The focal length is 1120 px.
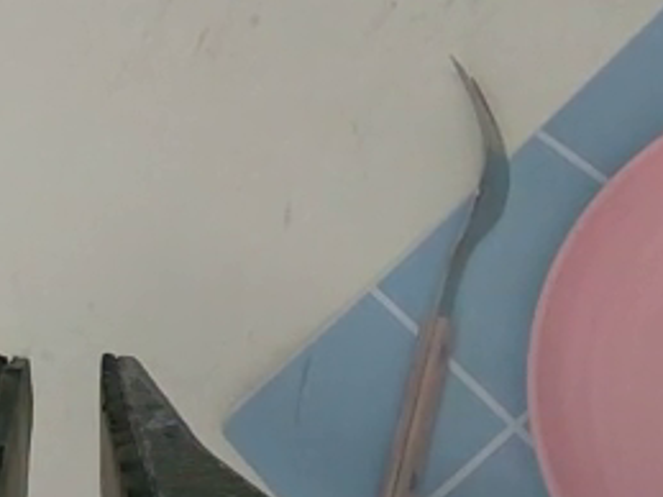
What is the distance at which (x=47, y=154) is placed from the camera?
1.698 feet

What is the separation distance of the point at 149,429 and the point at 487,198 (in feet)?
1.125

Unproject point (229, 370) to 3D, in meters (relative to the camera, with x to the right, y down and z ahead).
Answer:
(-0.043, 0.049, 0.453)

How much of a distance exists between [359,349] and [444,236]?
2.11 inches

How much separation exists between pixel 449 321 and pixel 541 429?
5.9 cm

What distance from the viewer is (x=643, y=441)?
15.50 inches

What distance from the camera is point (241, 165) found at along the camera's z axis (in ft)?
1.584

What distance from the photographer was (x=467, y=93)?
1.513 feet

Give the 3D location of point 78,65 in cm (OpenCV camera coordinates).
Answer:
(-12.3, -8.9, 52.8)

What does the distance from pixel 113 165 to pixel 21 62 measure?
8.6cm

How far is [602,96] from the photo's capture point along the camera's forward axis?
0.445 m

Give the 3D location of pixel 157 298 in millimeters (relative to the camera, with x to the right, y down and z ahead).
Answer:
(-75, 21, 474)

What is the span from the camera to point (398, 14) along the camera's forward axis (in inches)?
19.02

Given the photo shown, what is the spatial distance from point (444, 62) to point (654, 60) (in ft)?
0.250

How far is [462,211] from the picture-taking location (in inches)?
17.54

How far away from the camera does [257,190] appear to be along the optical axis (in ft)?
1.562

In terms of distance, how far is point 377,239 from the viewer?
1.485 ft

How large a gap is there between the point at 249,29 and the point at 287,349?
0.150m
